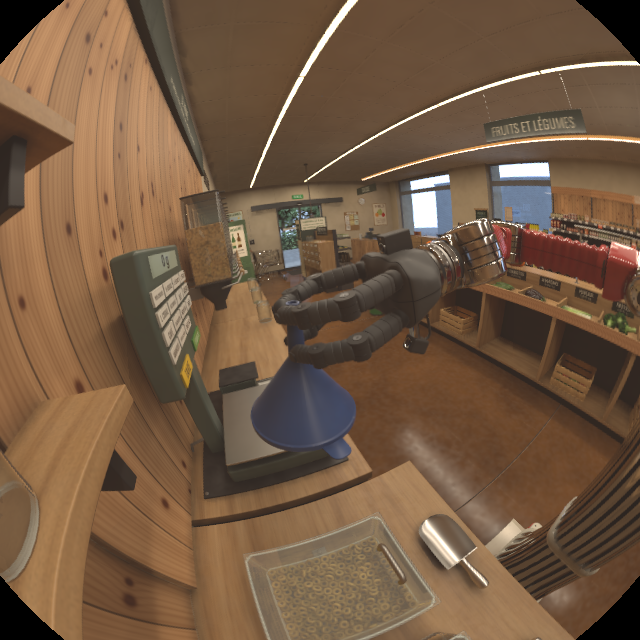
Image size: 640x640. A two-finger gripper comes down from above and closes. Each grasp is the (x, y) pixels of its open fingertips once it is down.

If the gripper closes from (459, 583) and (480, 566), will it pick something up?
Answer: Yes

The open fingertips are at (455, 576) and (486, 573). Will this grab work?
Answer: Yes

